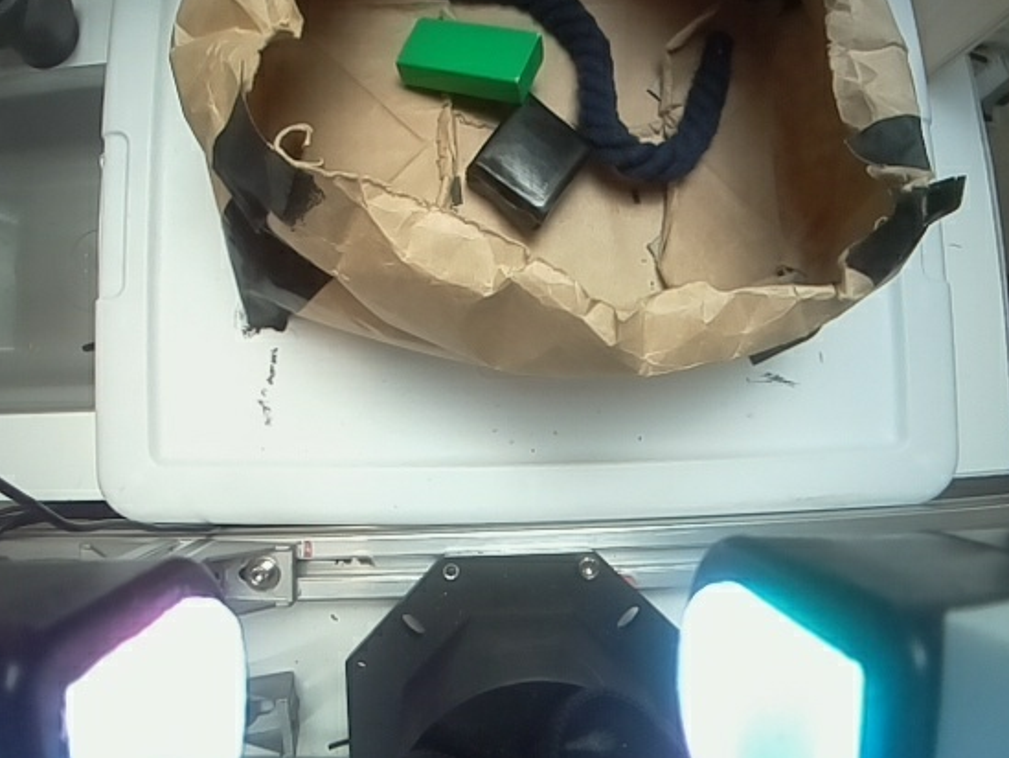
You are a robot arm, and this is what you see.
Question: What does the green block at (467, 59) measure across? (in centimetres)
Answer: roughly 3.3 centimetres

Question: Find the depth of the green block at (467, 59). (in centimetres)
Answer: Around 26.9 centimetres.

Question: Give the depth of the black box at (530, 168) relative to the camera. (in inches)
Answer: The depth is 10.6 inches.

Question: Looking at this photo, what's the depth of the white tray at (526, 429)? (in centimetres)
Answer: 28.4 centimetres from the camera.

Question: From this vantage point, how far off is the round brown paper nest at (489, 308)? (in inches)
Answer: The camera is 7.0 inches from the round brown paper nest at (489, 308).

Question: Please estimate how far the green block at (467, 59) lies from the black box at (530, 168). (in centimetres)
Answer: My estimate is 5.7 centimetres.

